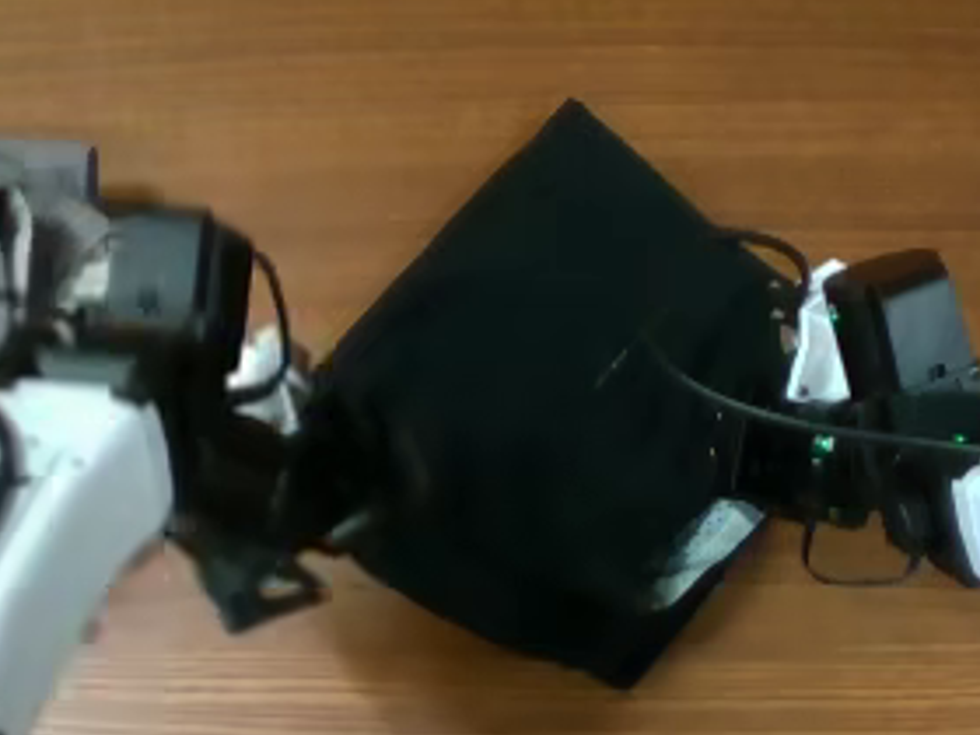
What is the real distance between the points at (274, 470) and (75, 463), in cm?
17.9
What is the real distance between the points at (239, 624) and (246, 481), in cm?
11.2
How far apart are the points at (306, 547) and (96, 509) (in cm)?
21.1
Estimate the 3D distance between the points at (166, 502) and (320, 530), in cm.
15.4
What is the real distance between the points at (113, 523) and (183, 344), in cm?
8.5
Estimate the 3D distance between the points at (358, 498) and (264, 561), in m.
0.06
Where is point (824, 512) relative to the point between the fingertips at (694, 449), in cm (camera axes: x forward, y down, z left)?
-6.9, 3.8, -6.7
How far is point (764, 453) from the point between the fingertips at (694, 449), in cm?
10.4
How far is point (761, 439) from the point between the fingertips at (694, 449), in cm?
10.6
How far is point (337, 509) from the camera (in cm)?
75.6
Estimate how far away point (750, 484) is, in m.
0.83
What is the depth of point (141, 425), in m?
0.58
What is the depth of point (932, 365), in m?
0.74
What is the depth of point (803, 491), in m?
0.83
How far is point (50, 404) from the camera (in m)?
0.58
